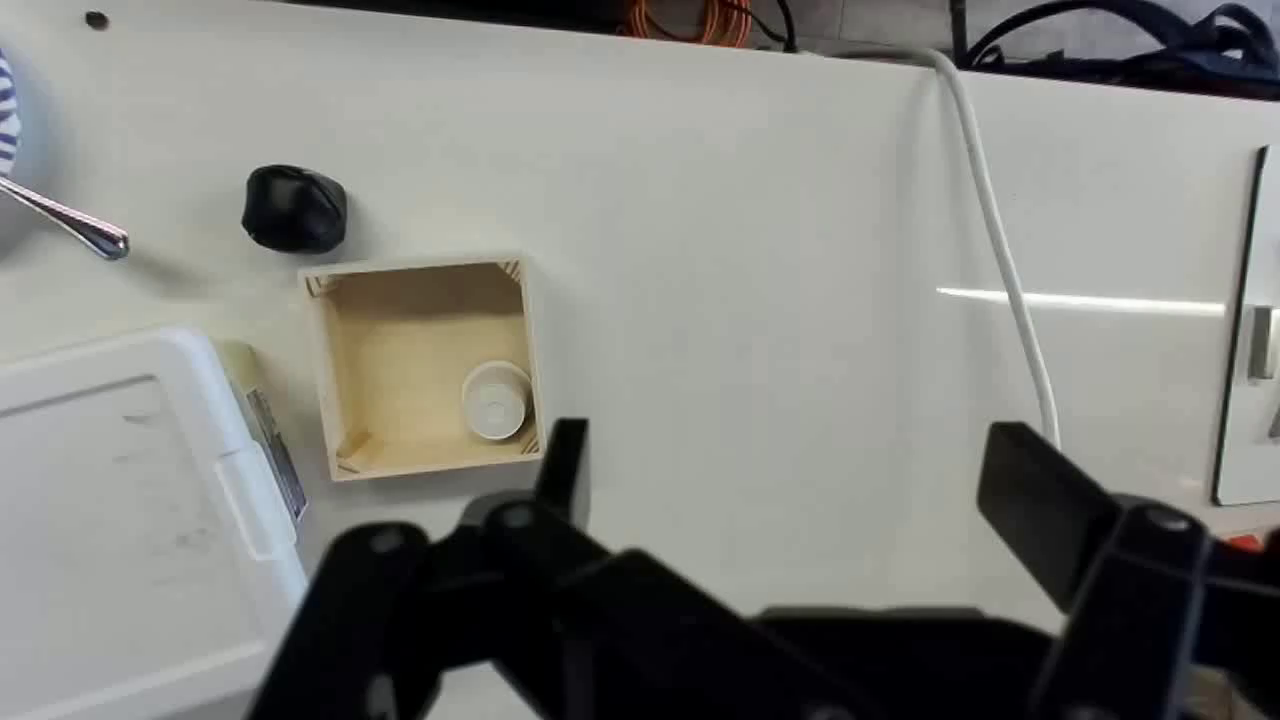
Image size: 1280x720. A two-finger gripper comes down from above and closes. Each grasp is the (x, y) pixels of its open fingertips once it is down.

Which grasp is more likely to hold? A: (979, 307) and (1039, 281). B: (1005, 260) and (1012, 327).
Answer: A

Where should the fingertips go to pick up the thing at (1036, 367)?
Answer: [[984, 283], [1022, 268]]

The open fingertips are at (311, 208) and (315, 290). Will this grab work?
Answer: No

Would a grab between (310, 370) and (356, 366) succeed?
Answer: Yes

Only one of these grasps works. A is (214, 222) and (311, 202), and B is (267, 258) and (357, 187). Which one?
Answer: B

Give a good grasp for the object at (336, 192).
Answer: [[240, 202], [366, 217]]

